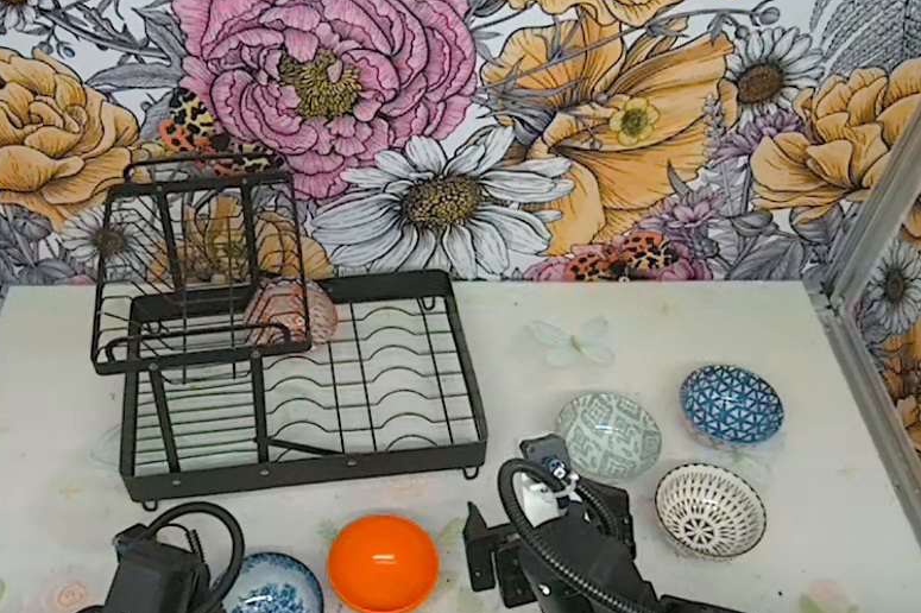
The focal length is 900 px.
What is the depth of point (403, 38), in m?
1.00
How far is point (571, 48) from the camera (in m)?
1.01
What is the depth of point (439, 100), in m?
1.06
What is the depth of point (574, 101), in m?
1.06
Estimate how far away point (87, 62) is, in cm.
101.3
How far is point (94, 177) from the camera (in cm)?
114.3
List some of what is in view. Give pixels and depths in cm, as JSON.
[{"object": "dark blue patterned bowl", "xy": [732, 405], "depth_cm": 109.0}]
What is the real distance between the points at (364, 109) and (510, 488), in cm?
63.5
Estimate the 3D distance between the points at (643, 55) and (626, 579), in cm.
66.1
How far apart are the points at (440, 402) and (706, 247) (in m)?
0.45
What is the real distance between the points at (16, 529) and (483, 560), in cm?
56.0
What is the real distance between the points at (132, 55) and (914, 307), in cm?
98.9
